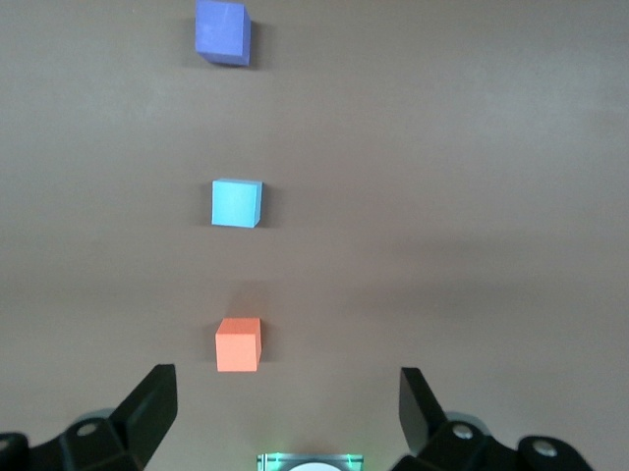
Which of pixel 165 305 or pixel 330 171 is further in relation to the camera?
pixel 165 305

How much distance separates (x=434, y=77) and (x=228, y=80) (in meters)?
0.300

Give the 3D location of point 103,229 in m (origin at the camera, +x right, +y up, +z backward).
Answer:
(-0.331, 0.012, -0.587)

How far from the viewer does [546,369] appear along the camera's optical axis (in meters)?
0.667

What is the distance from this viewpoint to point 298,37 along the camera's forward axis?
1.757 feet

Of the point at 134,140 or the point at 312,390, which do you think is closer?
the point at 134,140

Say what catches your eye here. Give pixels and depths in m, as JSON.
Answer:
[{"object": "blue block", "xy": [237, 203], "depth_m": 0.525}, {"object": "purple block", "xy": [221, 32], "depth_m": 0.476}, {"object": "orange block", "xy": [237, 345], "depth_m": 0.575}]

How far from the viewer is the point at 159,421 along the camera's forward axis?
0.135 metres

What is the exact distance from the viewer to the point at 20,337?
62.1 cm

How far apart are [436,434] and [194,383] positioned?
0.626 metres

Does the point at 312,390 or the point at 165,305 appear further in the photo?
the point at 312,390

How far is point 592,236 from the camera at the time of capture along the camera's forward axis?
0.615 metres

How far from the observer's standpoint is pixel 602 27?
54.5 centimetres

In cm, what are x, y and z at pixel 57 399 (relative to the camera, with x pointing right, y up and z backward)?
(-44.8, -28.1, -64.9)

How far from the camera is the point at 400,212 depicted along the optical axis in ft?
1.957

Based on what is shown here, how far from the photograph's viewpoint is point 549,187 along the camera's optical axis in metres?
0.595

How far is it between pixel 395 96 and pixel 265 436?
616mm

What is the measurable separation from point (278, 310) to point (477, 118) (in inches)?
16.97
